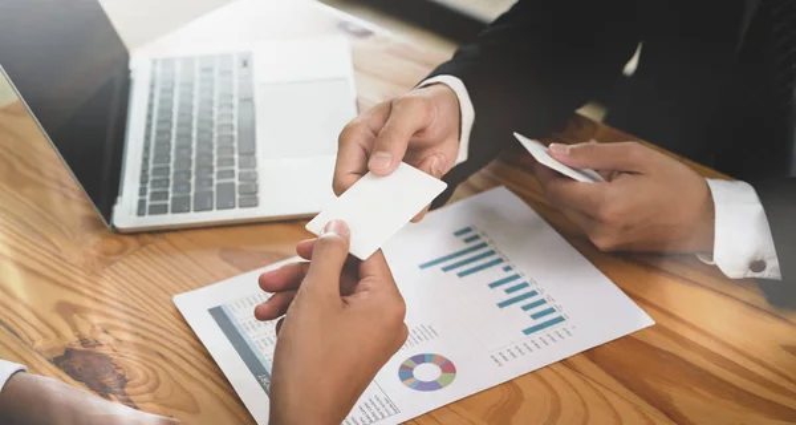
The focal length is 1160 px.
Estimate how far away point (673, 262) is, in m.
0.945
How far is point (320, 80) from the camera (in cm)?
110.9
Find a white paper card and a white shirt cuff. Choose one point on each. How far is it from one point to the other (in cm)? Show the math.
White paper card: at (380, 207), depth ≈ 82.3 cm
White shirt cuff: at (742, 233), depth ≈ 95.1 cm
Difference in the image plane ≈ 29.5 cm
Depth difference = 95.1 - 82.3 = 12.8 cm
Total distance = sqrt(difference in the image plane^2 + depth difference^2) = sqrt(29.5^2 + 12.8^2) = 32.2 cm
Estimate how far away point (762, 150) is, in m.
1.093
